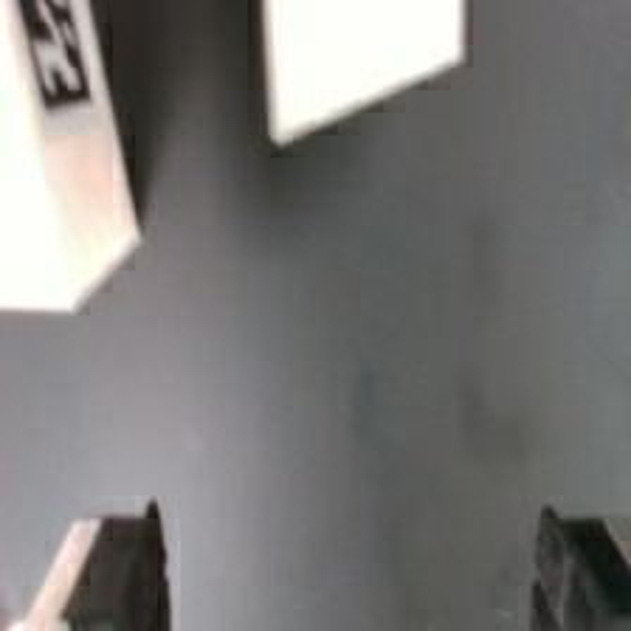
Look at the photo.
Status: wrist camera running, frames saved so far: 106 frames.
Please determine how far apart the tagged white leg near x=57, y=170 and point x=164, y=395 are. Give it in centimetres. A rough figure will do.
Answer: Approximately 5 cm
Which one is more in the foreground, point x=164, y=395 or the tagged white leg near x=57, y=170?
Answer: The tagged white leg near x=57, y=170
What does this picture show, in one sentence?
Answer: It shows a plain grey surface with two bright white objects near the top edge and dark gripper fingertips at the bottom corners.
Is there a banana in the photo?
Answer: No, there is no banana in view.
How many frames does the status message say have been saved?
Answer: 106 frames
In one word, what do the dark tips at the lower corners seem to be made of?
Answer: Rubber
